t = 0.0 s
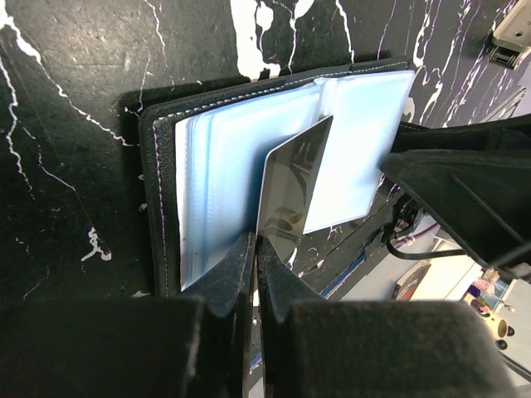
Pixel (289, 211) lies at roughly 159 mm from the camera.
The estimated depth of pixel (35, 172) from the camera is 80 mm.
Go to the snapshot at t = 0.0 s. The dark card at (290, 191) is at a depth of 149 mm.
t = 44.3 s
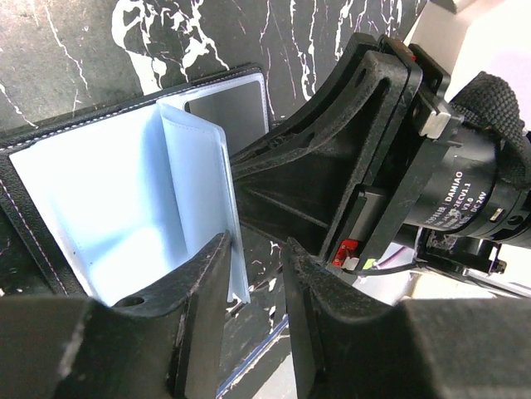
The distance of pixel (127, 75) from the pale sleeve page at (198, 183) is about 60 mm.
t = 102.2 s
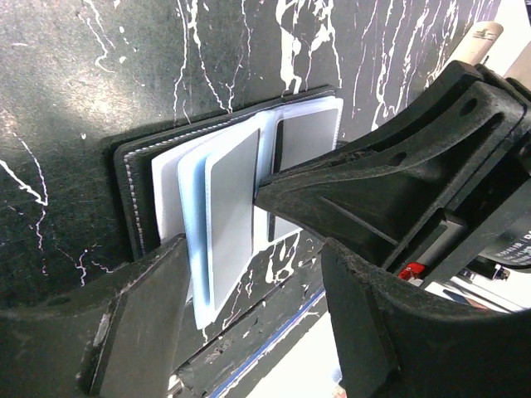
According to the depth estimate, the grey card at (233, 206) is 164 mm from the camera.
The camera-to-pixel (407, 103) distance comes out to 348 mm.
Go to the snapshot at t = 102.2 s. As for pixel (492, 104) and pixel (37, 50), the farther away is pixel (492, 104).
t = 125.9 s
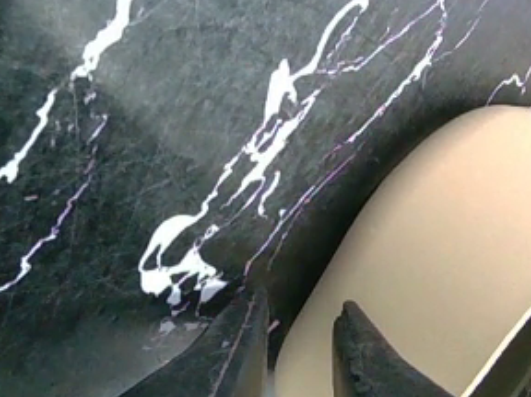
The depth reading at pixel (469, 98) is 168 mm.
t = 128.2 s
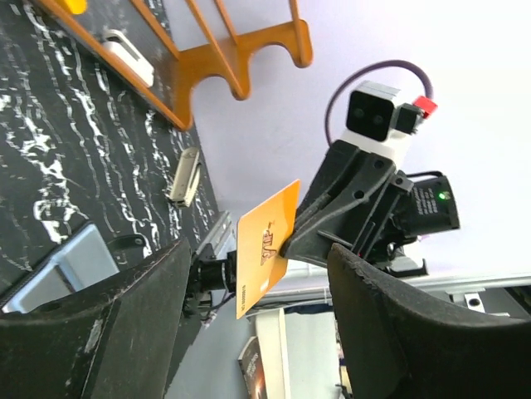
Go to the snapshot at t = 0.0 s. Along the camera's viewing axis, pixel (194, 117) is 95 mm out.
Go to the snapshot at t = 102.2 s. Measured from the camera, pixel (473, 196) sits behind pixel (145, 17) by 31 mm.
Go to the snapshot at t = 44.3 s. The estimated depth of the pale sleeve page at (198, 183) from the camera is 157 mm.
